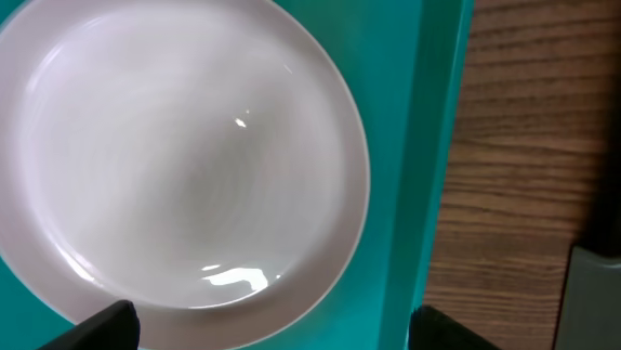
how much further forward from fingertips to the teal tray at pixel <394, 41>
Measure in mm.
110 mm
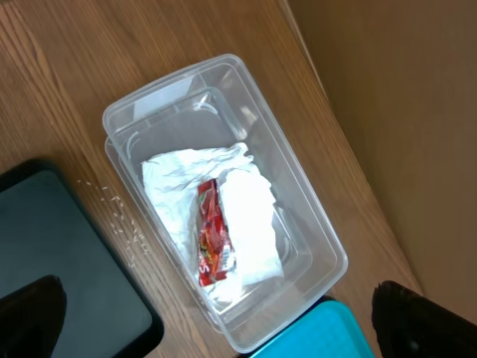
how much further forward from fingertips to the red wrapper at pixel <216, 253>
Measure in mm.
258 mm
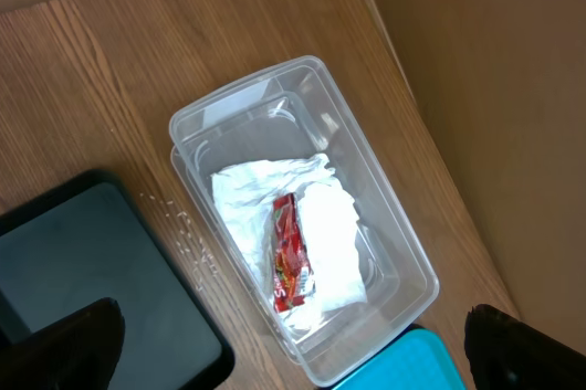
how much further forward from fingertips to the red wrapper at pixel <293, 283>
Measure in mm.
253 mm
